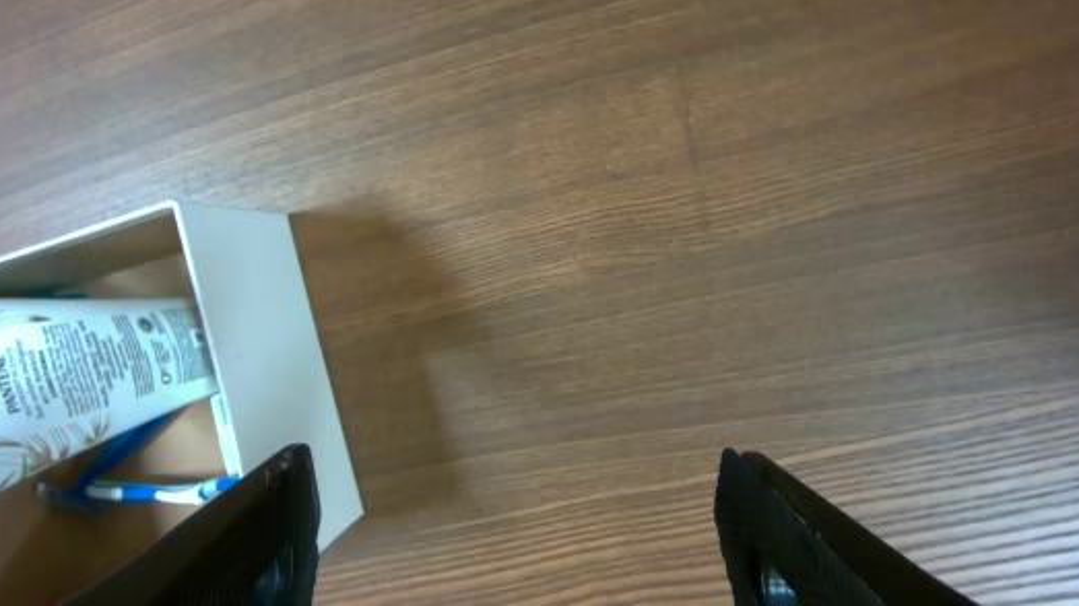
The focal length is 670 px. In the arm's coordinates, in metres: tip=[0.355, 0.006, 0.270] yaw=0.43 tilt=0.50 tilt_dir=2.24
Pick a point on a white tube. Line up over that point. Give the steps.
White tube: at (19, 378)
Where the gripper would land: (601, 322)
Error right in the image: about -0.203 m
Error up in the image: about -0.011 m
Image right, in the arm's axes = (cos(yaw), sin(yaw)) = (cos(0.43), sin(0.43)) = (0.909, 0.417)
Image up, in the arm's axes = (-sin(yaw), cos(yaw)) = (-0.417, 0.909)
Move = error right * image right + error up * image up = -0.203 * (0.909, 0.417) + (-0.011) * (-0.417, 0.909) = (-0.180, -0.095) m
New position = tip + move = (0.355, 0.006) + (-0.180, -0.095) = (0.175, -0.089) m
Distance to move = sqrt((-0.180)^2 + (-0.095)^2) = 0.204 m
Lined up before moving (within 0.02 m)? 0.204 >= 0.02, so no
